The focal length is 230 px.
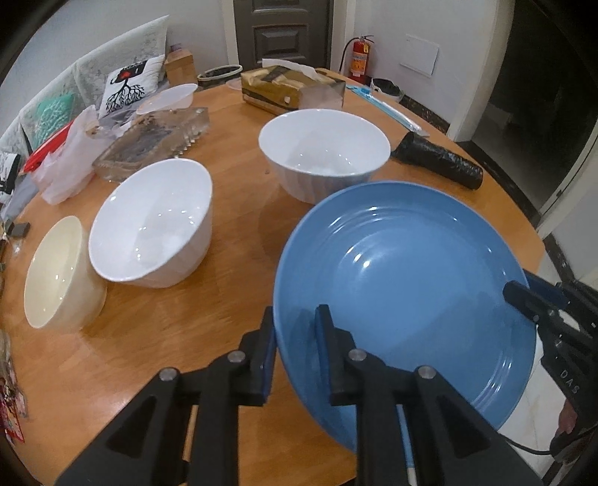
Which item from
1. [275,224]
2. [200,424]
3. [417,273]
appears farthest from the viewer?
[275,224]

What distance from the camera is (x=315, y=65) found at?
162.6cm

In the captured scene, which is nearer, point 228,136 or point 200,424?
point 200,424

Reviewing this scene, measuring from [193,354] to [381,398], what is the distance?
14.7cm

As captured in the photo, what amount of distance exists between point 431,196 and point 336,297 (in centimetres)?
11.8

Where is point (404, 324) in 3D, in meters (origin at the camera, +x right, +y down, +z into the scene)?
(0.076, 0.051, 0.146)

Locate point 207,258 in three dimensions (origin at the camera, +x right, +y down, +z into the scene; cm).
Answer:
(-8.1, 0.5, 19.4)

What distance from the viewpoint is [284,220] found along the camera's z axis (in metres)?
0.214

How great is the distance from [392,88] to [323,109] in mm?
1706

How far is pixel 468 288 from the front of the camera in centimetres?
15.1

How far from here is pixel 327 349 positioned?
0.276ft

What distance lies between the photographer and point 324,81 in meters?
0.266

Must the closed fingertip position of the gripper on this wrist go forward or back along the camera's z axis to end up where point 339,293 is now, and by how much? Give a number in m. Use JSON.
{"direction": "forward", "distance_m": 0.019}

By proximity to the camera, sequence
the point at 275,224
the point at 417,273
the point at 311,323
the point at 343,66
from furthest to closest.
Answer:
the point at 343,66
the point at 275,224
the point at 417,273
the point at 311,323

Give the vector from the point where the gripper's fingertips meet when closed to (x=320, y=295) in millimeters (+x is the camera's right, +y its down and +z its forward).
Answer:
(14, -8, 13)

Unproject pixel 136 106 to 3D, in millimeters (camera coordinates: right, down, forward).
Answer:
(-781, -708, 722)

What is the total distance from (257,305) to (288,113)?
19.3 centimetres

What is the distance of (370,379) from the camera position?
64 mm

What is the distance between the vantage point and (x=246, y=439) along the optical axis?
12.0cm

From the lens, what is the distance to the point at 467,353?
0.420 ft

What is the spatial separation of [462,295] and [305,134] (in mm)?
222

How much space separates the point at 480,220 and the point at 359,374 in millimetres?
174

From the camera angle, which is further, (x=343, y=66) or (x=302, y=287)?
(x=343, y=66)

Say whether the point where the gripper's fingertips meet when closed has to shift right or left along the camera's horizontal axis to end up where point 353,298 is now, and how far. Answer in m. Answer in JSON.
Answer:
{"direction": "right", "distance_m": 0.038}

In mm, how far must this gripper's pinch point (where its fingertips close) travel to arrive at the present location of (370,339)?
54

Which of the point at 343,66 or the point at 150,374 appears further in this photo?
the point at 343,66

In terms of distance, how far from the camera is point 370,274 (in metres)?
0.160
